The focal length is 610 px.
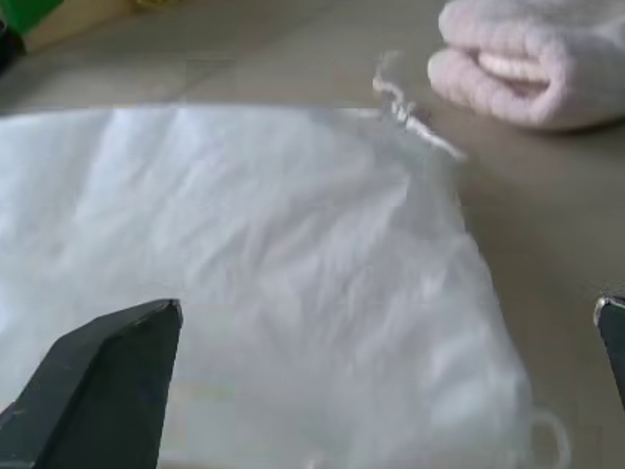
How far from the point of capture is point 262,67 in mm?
384

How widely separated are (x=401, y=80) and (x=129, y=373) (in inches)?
12.62

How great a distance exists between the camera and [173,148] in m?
0.23

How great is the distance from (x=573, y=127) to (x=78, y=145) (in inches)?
9.47

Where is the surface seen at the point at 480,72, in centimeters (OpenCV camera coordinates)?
(8.8, -8.5, 31.9)

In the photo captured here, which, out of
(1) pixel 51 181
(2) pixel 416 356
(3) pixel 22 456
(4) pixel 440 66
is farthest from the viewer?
(4) pixel 440 66

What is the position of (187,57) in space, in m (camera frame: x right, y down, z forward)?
(-0.081, -0.115, 0.403)

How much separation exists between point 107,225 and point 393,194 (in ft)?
0.32

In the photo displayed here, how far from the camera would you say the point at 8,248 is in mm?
199

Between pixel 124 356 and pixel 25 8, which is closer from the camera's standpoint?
pixel 124 356

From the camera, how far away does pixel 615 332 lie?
0.310ft

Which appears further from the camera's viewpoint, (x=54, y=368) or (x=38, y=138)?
(x=38, y=138)

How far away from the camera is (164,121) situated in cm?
24.4

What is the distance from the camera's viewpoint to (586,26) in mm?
320

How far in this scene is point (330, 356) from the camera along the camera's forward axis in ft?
0.53

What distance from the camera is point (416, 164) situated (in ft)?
0.73

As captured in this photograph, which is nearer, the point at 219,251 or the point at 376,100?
the point at 219,251

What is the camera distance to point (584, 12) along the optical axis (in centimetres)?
33.3

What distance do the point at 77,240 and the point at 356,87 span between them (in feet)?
0.69

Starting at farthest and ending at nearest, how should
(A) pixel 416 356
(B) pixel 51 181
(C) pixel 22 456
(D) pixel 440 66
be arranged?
1. (D) pixel 440 66
2. (B) pixel 51 181
3. (A) pixel 416 356
4. (C) pixel 22 456

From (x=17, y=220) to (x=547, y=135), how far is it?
0.831ft

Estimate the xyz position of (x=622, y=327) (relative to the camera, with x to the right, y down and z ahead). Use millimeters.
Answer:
(49, 15, 92)

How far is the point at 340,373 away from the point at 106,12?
385 mm
